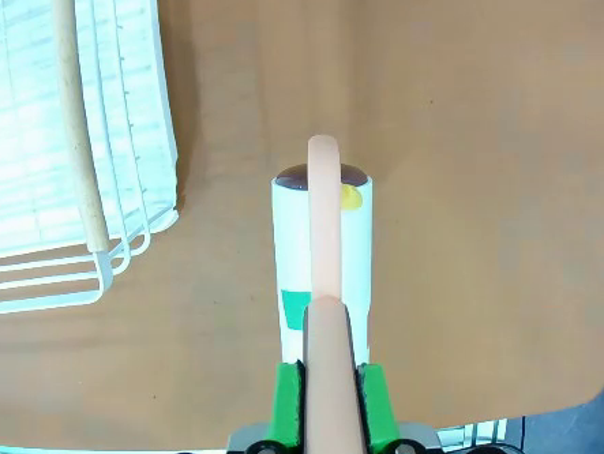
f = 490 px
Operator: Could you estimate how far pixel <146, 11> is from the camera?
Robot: About 13.7 in
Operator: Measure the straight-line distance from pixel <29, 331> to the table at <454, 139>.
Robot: About 17.4 in
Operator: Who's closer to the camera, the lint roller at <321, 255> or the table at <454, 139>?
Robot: The lint roller
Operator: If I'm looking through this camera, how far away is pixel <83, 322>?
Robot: About 17.3 in
